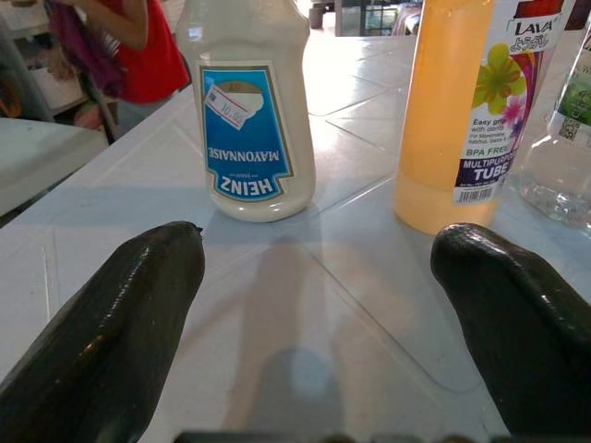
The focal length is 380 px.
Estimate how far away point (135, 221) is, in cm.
22.1
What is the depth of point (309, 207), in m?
0.22
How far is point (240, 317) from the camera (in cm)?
16.1
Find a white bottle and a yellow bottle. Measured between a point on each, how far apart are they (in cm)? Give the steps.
White bottle: at (241, 46), depth ≈ 15.5 cm
Yellow bottle: at (483, 54), depth ≈ 13.7 cm
Difference across the image ≈ 9.2 cm
Depth difference = 15.5 - 13.7 = 1.8 cm
Straight-line distance = √(difference across the image² + depth difference²) = √(9.2² + 1.8²) = 9.4 cm
